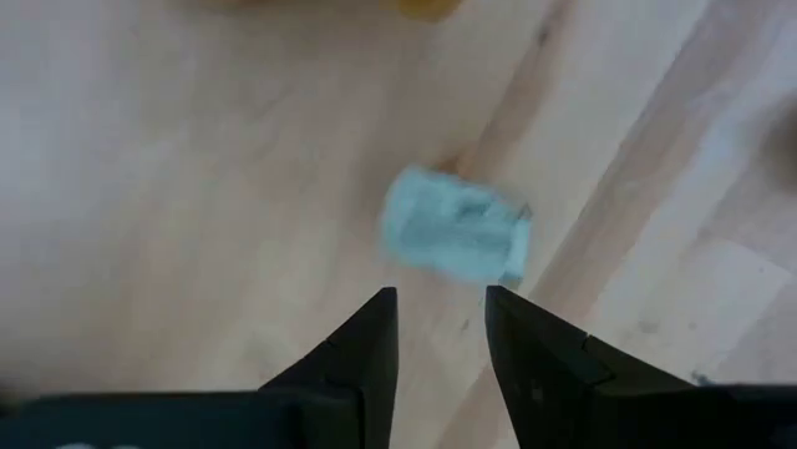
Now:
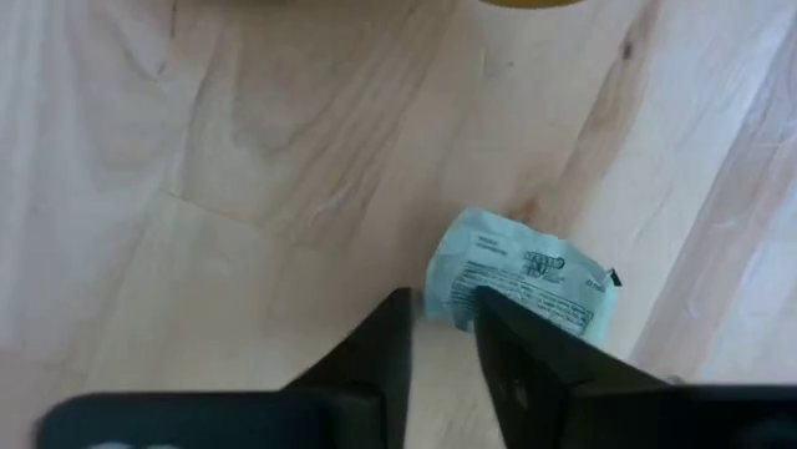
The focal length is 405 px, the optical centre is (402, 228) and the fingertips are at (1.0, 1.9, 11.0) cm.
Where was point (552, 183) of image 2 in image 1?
[473, 145]
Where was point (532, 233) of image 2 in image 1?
[461, 185]
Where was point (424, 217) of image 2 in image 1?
[369, 167]
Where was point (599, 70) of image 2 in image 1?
[517, 55]
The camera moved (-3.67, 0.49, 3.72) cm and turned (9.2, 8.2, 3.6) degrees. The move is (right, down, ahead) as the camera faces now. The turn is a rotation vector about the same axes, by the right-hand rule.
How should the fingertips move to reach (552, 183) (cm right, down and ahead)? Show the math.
Same point in image 1: (473, 145)
Lens distortion: small
With the camera's turn undone = (473, 145) rotated by (-9.2, -8.2, -3.6) degrees = (410, 210)
Shift in x = 410 - 552 = -142 px
Pixels from centre = 410 - 402 = 8 px
Depth = (focal length * move right - pixels from centre * move ahead) / shift = (405 * (-3.67) - 8 * 3.72) / (-142) = (-1486.35 - 29.76) / (-142) = -1516.11 / (-142) = 10.7 cm
Right of the camera = (x - centre x) * depth / focal length = (552 - 402) * 10.7 / 405 = 4.0 cm
Down from the camera = (y - centre y) * depth / focal length = (183 - 228) * 10.7 / 405 = -1.2 cm
From the fingertips = (right, down, depth) - fingertips = (4.0, -1.2, 10.7) - (1.0, 1.9, 11.0) = (3.0, -3.1, -0.3) cm
Between the fingers? no
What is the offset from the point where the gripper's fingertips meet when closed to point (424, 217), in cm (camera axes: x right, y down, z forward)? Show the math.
Same point in image 1: (369, 167)
Lens distortion: small
With the camera's turn undone = (369, 167) rotated by (-9.2, -8.2, -3.6) degrees = (308, 236)
Shift in x = 308 - 424 = -116 px
Pixels from centre = 308 - 402 = -94 px
Depth = (focal length * move right - pixels from centre * move ahead) / shift = (405 * (-3.67) - (-94) * 3.72) / (-116) = (-1486.35 - (-349.68)) / (-116) = -1136.67 / (-116) = 9.8 cm
Right of the camera = (x - centre x) * depth / focal length = (424 - 402) * 9.8 / 405 = 0.5 cm
Down from the camera = (y - centre y) * depth / focal length = (217 - 228) * 9.8 / 405 = -0.3 cm
From the fingertips = (right, down, depth) - fingertips = (0.5, -0.3, 9.8) - (1.0, 1.9, 11.0) = (-0.5, -2.2, -1.2) cm
Between the fingers? no
